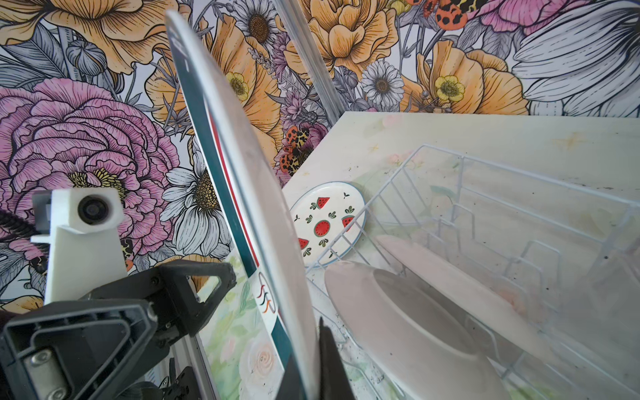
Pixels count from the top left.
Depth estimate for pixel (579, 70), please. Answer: 33.5 cm
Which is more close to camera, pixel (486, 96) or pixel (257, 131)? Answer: pixel (486, 96)
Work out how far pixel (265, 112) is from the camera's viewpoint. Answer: 63.0 cm
